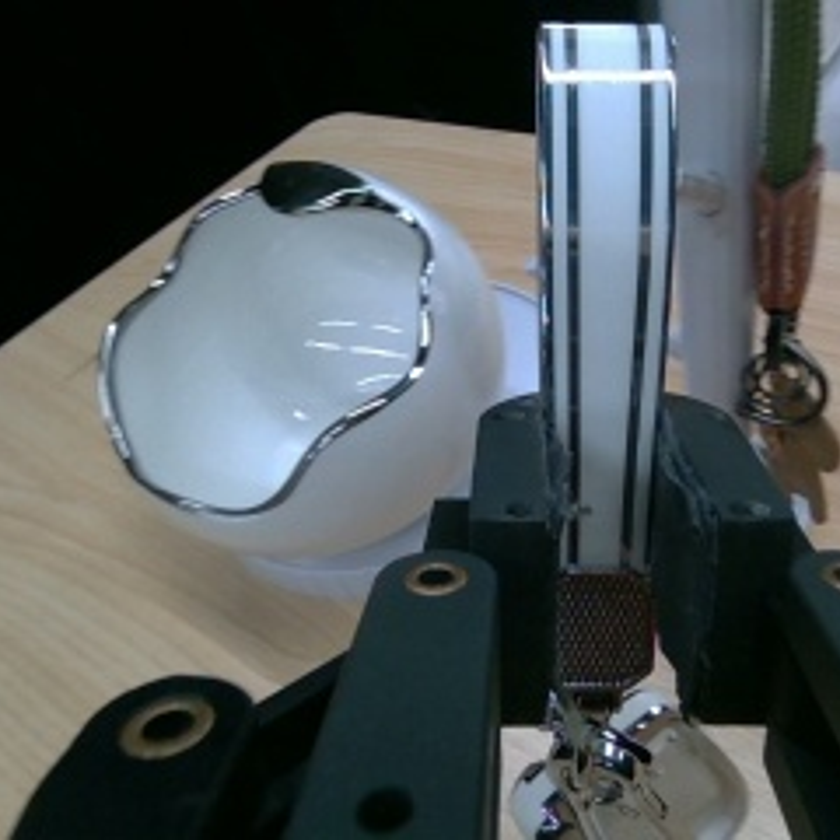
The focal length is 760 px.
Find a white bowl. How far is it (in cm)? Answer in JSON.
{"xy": [306, 348], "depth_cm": 29.8}
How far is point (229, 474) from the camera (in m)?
0.277
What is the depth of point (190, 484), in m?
0.252
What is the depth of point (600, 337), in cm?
8.8
